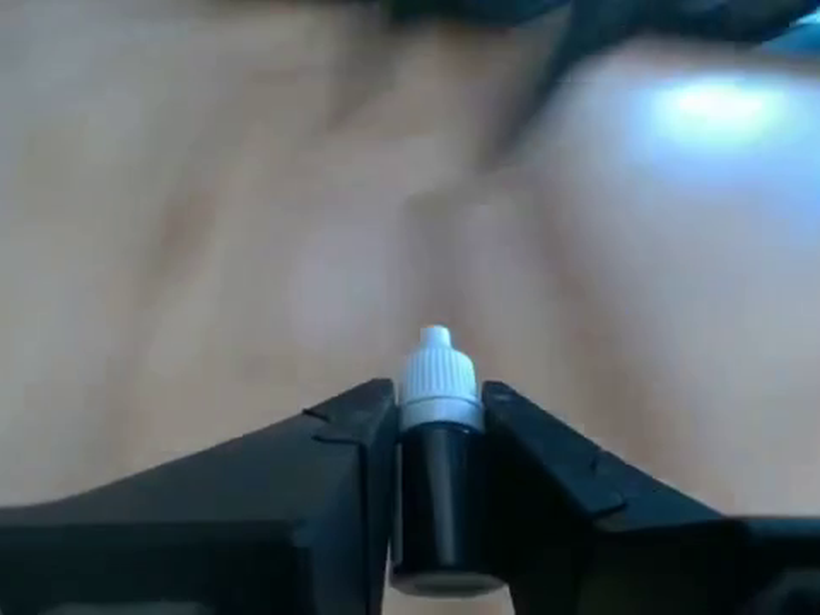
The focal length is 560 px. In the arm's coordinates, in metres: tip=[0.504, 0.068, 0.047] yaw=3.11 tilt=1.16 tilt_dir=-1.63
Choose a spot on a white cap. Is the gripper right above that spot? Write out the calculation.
White cap: at (438, 386)
Going straight down, the gripper lands at: (445, 405)
Gap right in the image ≈ -0.003 m
Gap up in the image ≈ -0.006 m, ignoring height (the point only appears above the landing spot because of the viewpoint)
Image right, in the arm's axes = (cos(yaw), sin(yaw)) = (cos(3.11), sin(3.11)) = (-1.000, 0.032)
Image up, in the arm's axes = (-sin(yaw), cos(yaw)) = (-0.032, -1.000)
Move = gap right · image right + gap up · image up = -0.003 · (-1.000, 0.032) + (-0.006) · (-0.032, -1.000) = (0.003, 0.006) m
Goal = tip + move = (0.504, 0.068) + (0.003, 0.006) = (0.507, 0.074) m
Distance to move = √(0.003² + 0.006²) = 0.007 m
Lined up (within 0.02 m)? 0.007 < 0.02, so yes
